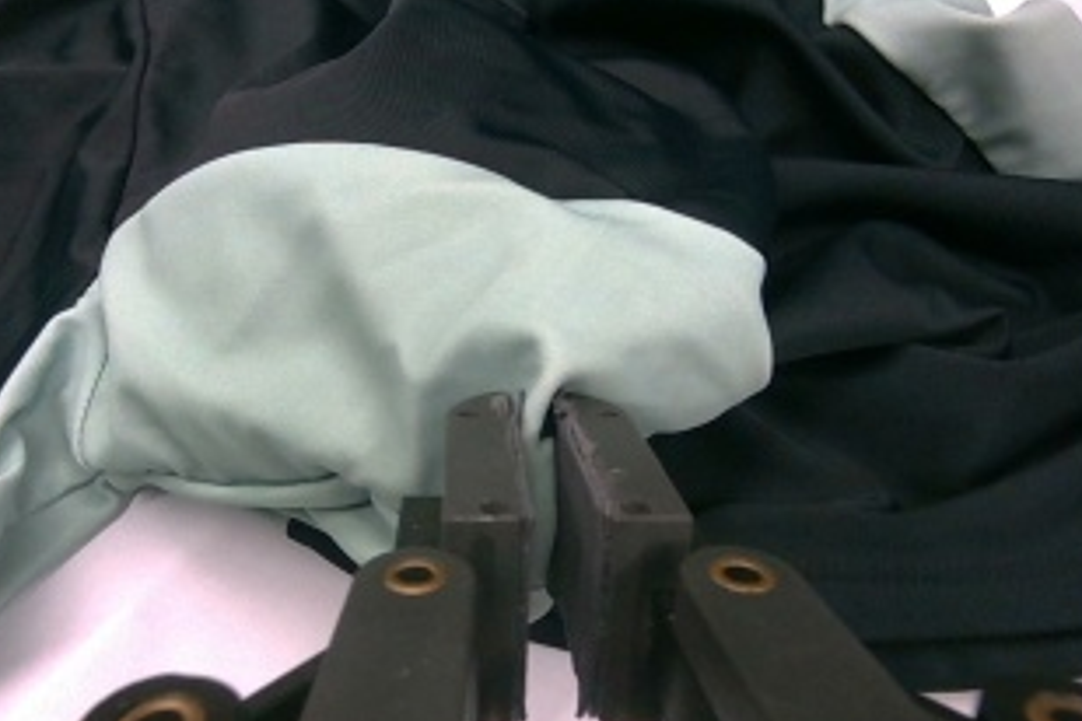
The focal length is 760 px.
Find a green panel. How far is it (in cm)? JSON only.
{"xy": [393, 299], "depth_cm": 11.9}
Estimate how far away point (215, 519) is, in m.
0.179
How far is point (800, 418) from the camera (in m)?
0.176
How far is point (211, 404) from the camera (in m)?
0.129
